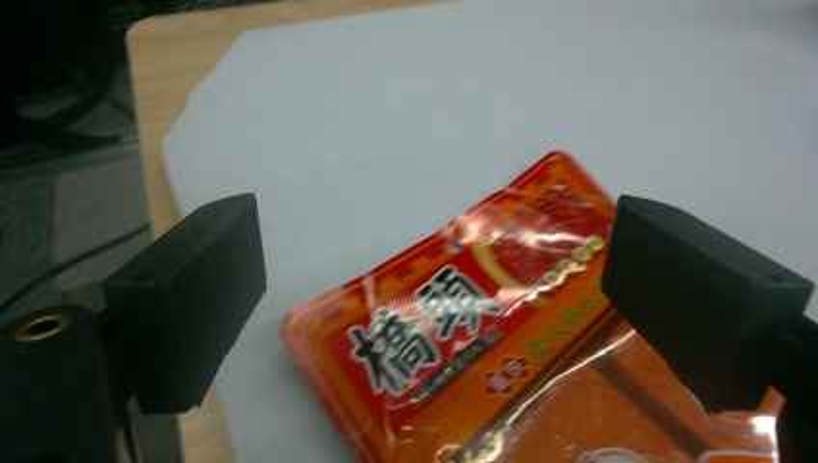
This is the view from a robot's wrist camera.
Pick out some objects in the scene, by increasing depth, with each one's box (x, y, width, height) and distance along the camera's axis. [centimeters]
- red food packet: [282, 152, 490, 311], 17.8 cm
- white paper sheet: [164, 0, 654, 461], 25.6 cm

